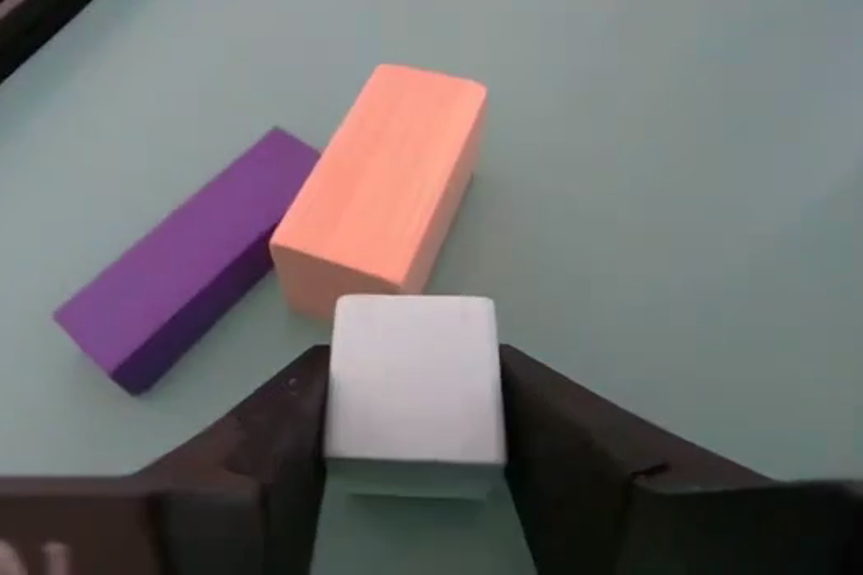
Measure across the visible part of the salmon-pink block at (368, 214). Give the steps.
Actual size ≈ 6.7 cm
Opposite edges: (324, 318), (430, 71)
Size in pixels = √((430 − 324)² + (318 − 71)²) = 269 px
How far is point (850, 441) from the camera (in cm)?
10.7
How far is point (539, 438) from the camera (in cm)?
8.1
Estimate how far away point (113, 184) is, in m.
0.161
